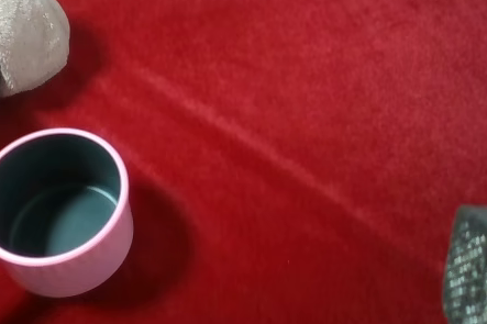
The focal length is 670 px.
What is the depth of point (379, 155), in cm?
43.1
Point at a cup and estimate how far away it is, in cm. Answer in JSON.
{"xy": [50, 204], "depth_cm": 42.0}
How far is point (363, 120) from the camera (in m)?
0.450
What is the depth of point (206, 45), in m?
0.503
